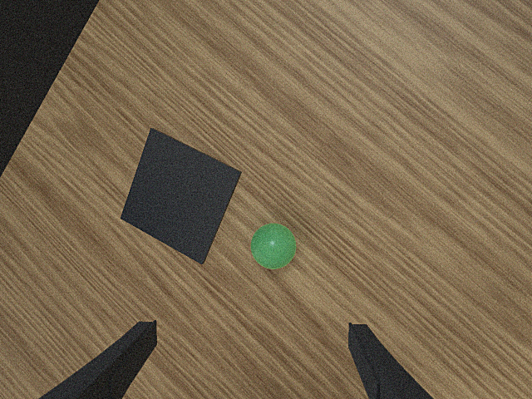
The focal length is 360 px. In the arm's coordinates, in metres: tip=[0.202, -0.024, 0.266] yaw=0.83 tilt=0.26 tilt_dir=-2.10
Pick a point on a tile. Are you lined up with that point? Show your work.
Tile: pixel (179, 194)
Going straight down, the gripper lands at: (317, 230)
Offset right in the picture ~ -0.144 m
Offset up in the picture ~ 0.030 m
Picture right, in the arm's axes = (cos(yaw), sin(yaw)) = (cos(0.83), sin(0.83)) = (0.675, 0.738)
Picture up, in the arm's axes = (-sin(yaw), cos(yaw)) = (-0.738, 0.675)
Move = offset right * picture right + offset up * picture up = -0.144 * (0.675, 0.738) + 0.030 * (-0.738, 0.675) = (-0.119, -0.086) m
New position = tip + move = (0.202, -0.024) + (-0.119, -0.086) = (0.083, -0.110) m
Length of the move = sqrt((-0.119)**2 + (-0.086)**2) = 0.147 m
Lined up (within 0.02 m)? 0.147 >= 0.02, so no
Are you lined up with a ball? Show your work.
Ball: pixel (273, 246)
Going straight down, the gripper lands at: (317, 230)
Offset right in the picture ~ -0.033 m
Offset up in the picture ~ -0.007 m
Picture right, in the arm's axes = (cos(yaw), sin(yaw)) = (cos(0.83), sin(0.83)) = (0.675, 0.738)
Picture up, in the arm's axes = (-sin(yaw), cos(yaw)) = (-0.738, 0.675)
Move = offset right * picture right + offset up * picture up = -0.033 * (0.675, 0.738) + (-0.007) * (-0.738, 0.675) = (-0.017, -0.029) m
New position = tip + move = (0.202, -0.024) + (-0.017, -0.029) = (0.185, -0.053) m
Length of the move = sqrt((-0.017)**2 + (-0.029)**2) = 0.034 m
Lined up (within 0.02 m)? 0.034 >= 0.02, so no
